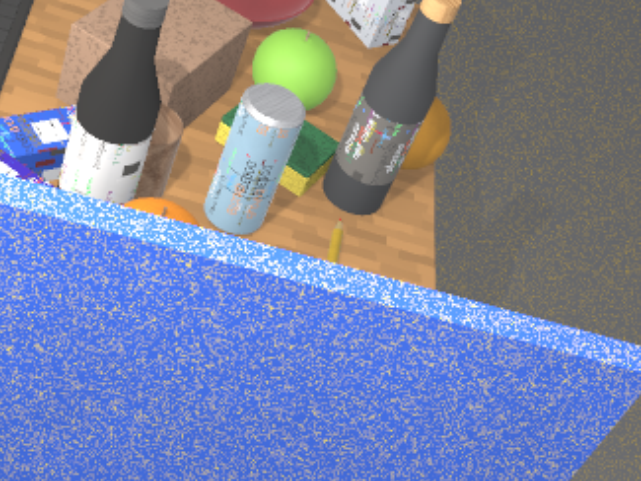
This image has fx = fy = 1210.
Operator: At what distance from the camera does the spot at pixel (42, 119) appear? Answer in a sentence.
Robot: The depth of the spot at pixel (42, 119) is 101.8 centimeters.
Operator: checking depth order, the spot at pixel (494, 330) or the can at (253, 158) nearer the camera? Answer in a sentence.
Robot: Looking at the spot at pixel (494, 330) and the can at (253, 158), what sits nearer the lens is the spot at pixel (494, 330).
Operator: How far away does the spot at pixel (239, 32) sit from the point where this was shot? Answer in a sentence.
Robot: Relative to the camera, the spot at pixel (239, 32) sits at a depth of 110.9 centimeters.
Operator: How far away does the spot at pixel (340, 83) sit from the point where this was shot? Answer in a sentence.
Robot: In this image, the depth of the spot at pixel (340, 83) is roughly 124.8 centimeters.
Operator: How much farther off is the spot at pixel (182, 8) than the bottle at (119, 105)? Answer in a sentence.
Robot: The depth of the spot at pixel (182, 8) minus the depth of the bottle at (119, 105) comes out to 21.6 centimeters.
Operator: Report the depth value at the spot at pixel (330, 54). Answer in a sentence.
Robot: Relative to the camera, the spot at pixel (330, 54) sits at a depth of 115.9 centimeters.
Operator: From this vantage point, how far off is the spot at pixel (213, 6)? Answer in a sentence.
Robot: The spot at pixel (213, 6) is at a depth of 112.3 centimeters.
